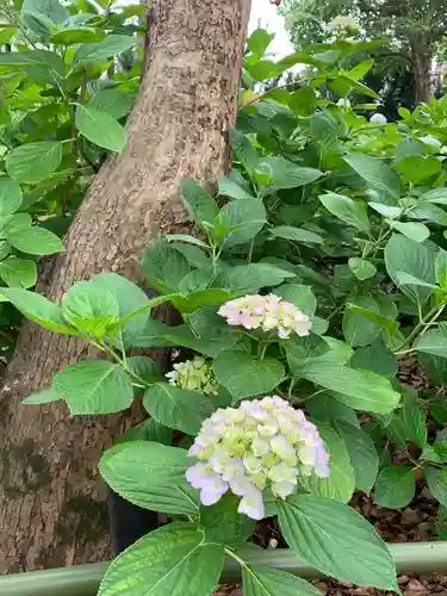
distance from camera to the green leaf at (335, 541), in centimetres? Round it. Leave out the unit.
89
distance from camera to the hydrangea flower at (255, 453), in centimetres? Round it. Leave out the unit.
89
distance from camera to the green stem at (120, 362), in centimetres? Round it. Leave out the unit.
113
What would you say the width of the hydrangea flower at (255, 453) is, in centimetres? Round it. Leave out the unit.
13
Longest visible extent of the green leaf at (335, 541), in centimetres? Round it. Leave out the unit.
13
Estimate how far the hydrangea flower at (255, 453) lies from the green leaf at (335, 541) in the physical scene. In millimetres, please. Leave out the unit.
113
